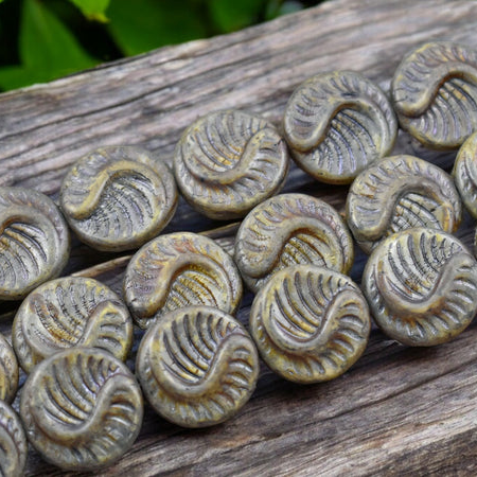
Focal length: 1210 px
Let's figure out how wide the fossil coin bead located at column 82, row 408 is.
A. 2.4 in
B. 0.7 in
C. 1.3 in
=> B
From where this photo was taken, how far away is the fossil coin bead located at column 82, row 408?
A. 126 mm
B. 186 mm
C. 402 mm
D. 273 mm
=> B
